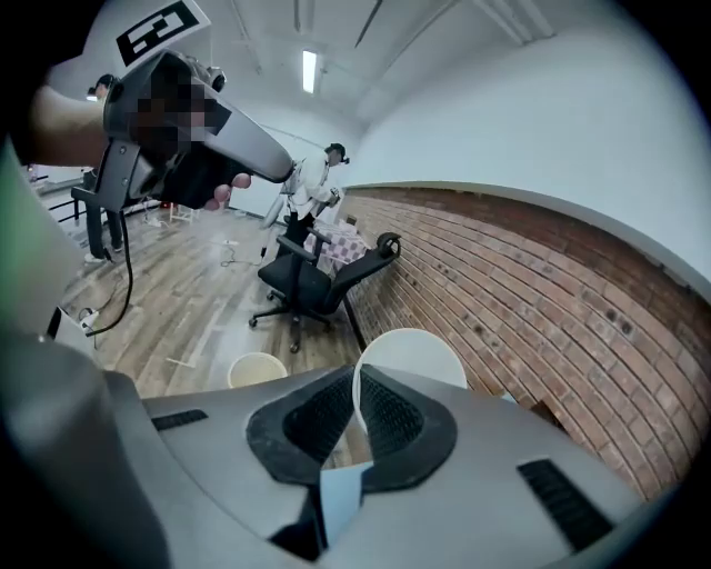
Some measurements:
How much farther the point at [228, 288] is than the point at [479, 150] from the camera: 0.724 m.
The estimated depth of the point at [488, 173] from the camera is 0.569 m.
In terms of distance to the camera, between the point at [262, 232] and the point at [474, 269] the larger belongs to the point at [262, 232].
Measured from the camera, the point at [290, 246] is 0.844 m away.
